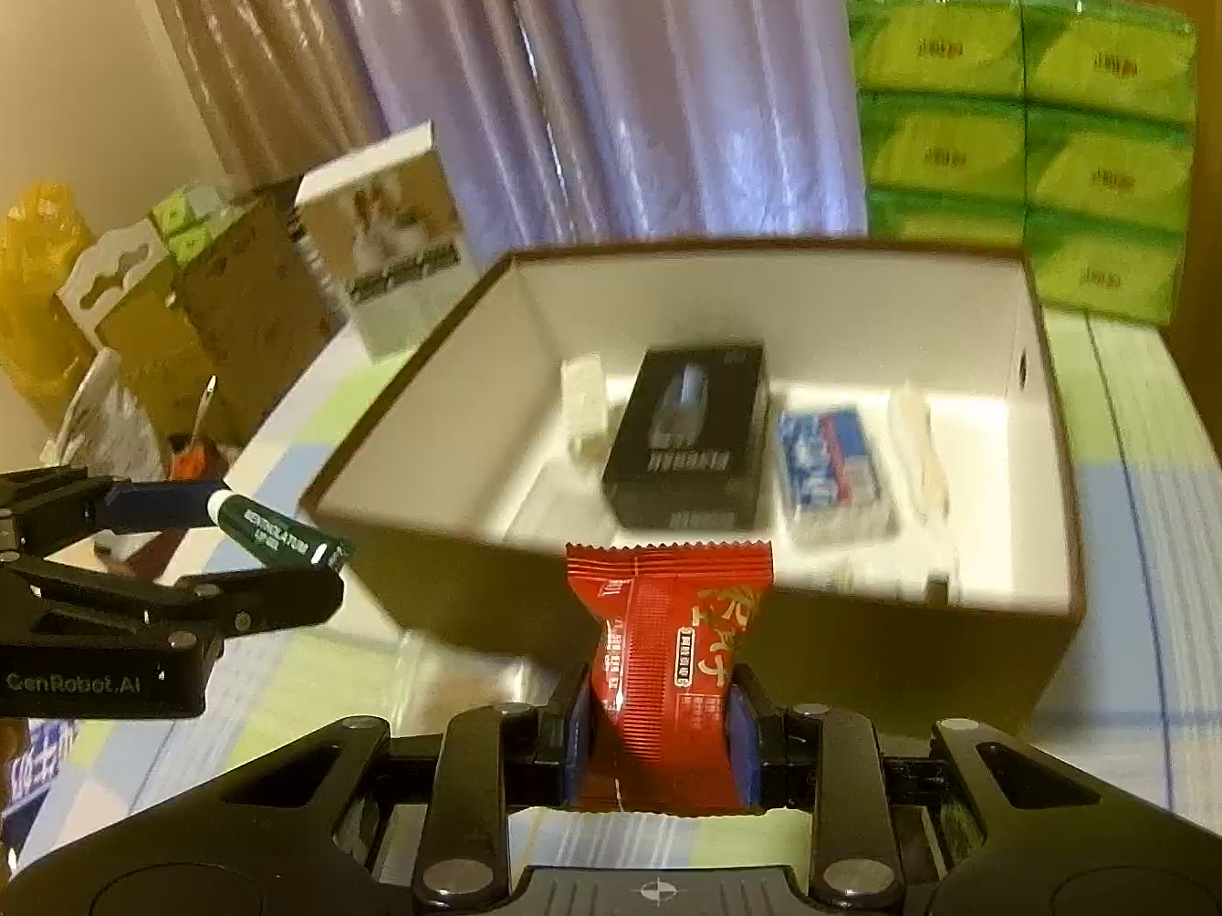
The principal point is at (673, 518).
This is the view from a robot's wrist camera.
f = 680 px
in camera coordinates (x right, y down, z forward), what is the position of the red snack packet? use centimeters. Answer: [0.4, 1.8, 13.5]
